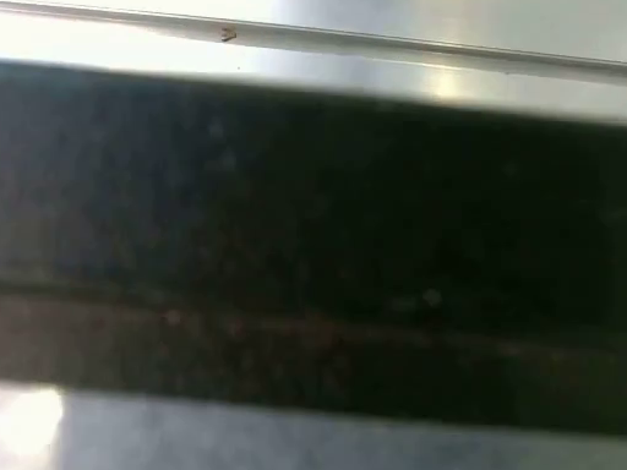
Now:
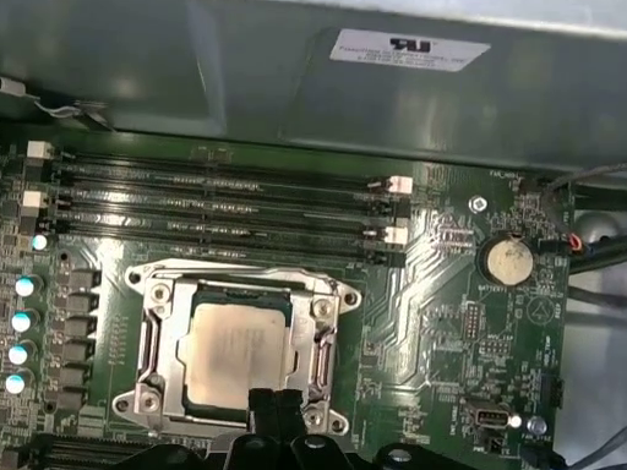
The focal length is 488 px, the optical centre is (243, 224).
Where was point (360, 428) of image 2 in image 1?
out of view
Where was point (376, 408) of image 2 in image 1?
out of view
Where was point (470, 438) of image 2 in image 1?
out of view
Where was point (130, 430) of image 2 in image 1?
out of view
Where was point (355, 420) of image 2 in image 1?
out of view
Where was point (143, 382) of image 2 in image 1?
out of view
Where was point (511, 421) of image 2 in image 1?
out of view
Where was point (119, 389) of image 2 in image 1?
out of view
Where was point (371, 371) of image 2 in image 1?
out of view
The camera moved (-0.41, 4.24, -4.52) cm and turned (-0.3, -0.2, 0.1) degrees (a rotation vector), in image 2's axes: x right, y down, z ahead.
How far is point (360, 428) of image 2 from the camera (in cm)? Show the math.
Match in image 1: out of view, so can't triangulate
Depth ≈ 21.1 cm
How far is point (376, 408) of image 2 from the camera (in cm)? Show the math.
Match in image 1: out of view, so can't triangulate
Depth ≈ 21.1 cm
